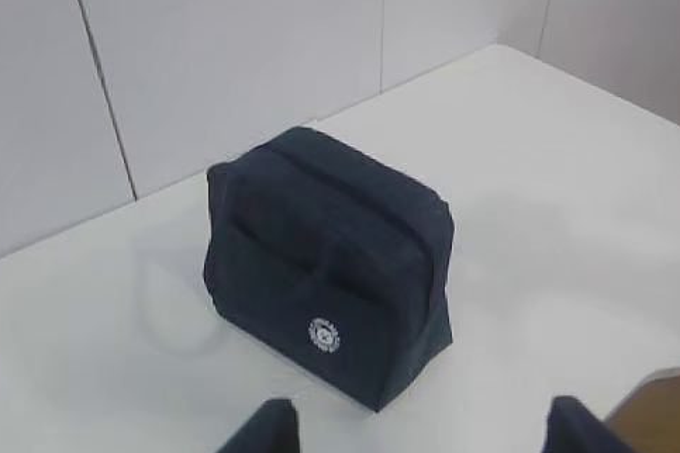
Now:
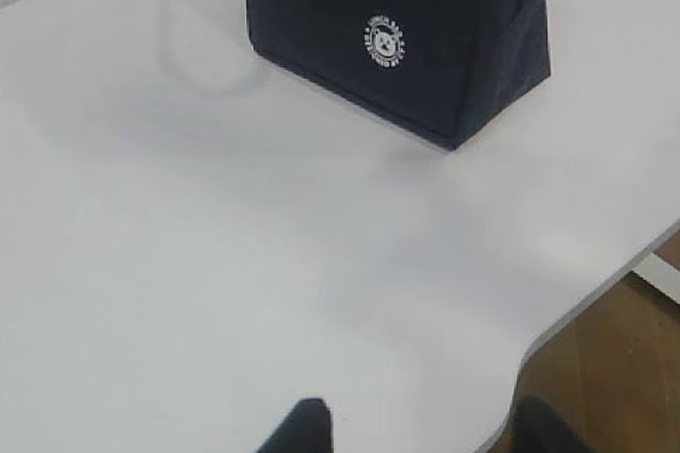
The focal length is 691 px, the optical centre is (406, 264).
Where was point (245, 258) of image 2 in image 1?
out of view
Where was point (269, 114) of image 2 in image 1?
[227, 372]
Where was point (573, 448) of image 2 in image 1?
on the gripper
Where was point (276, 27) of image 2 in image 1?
[238, 306]
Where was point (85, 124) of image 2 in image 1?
[70, 382]
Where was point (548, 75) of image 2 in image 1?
[451, 342]
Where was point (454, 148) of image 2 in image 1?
[377, 410]
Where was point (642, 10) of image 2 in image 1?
[525, 278]
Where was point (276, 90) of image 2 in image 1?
[234, 348]
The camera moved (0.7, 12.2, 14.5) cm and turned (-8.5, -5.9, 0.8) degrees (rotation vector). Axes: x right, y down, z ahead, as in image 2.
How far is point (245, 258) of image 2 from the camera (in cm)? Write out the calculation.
In image 1: out of view, so can't triangulate
Estimated depth ~ 44.6 cm
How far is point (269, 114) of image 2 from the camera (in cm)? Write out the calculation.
In image 1: (227, 372)
Lens distortion: small
Without the rotation = (227, 372) rotated by (8.5, 5.9, -0.8) degrees = (304, 269)
Shift in y = 269 - 114 = 155 px
Pixels from centre = 269 - 264 = 5 px
Depth = (focal length * move down - pixels from centre * move ahead) / shift = (691 * 12.2 - 5 * 14.5) / 155 = (8430.2 - 72.5) / 155 = 8357.7 / 155 = 53.9 cm
